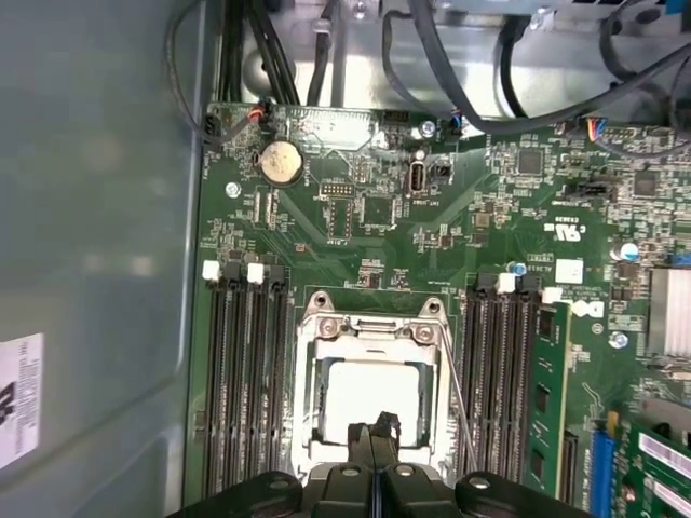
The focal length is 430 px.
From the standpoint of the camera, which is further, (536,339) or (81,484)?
(536,339)

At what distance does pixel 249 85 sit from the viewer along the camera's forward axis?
0.232m

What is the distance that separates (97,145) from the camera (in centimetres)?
13.1

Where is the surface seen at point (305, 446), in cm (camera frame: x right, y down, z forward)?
(-1.9, 9.0, 21.2)

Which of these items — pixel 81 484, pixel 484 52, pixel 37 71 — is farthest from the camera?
pixel 484 52

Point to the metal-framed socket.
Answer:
(313,356)

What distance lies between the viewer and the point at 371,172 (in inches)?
8.45

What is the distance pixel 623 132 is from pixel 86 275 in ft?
0.808

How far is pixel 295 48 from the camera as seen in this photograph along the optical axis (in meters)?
0.233

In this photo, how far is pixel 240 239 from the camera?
21.5cm

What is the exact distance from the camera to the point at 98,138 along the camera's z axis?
131mm

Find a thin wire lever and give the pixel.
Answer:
[459, 396]

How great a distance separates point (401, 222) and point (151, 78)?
0.125 metres

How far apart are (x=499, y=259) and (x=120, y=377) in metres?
0.175

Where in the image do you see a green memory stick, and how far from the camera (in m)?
(540, 399), 0.197 m

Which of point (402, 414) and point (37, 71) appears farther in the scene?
point (402, 414)

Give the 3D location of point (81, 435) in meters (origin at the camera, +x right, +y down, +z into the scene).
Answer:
(-0.081, 0.053, 0.131)

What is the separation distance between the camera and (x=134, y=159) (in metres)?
0.154

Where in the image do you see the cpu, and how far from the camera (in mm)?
[373, 393], 205 mm

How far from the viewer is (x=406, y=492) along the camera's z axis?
3.97 inches

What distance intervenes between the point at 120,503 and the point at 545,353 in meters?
0.188
